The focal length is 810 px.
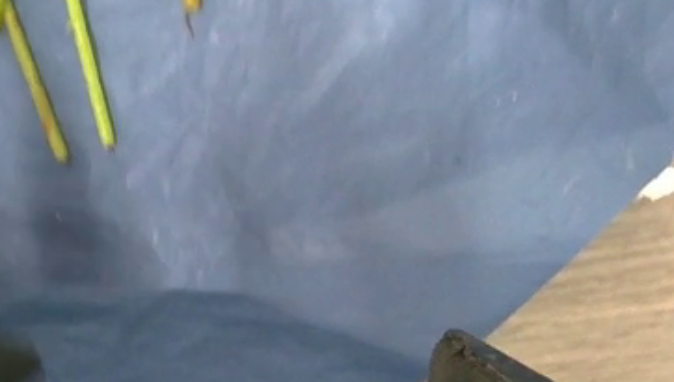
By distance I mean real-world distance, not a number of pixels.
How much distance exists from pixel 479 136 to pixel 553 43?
0.109ft

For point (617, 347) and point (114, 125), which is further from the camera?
point (114, 125)

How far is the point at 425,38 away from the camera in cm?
25.5

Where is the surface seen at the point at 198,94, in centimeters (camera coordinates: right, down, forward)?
(-4.7, -3.2, 27.0)

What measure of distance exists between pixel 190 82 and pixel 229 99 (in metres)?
0.015

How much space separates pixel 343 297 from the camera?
0.263 meters

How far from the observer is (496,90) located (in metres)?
0.252

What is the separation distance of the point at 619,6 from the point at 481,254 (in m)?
0.079

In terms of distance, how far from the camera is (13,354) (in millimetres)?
201

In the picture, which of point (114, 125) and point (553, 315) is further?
point (114, 125)

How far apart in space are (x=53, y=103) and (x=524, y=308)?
0.174 meters

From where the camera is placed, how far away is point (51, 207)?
0.283m

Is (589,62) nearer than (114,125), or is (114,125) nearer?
(589,62)

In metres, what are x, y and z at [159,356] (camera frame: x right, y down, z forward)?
(-0.063, 0.058, 0.275)

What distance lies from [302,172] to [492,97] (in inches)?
2.45

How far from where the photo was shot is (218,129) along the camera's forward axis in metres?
0.270

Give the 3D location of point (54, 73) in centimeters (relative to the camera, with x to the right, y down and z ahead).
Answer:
(-10.1, -4.2, 28.0)

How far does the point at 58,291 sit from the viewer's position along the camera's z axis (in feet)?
0.931

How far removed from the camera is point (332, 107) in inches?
10.32

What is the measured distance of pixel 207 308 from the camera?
10.71 inches

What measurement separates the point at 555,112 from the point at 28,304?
0.192 meters
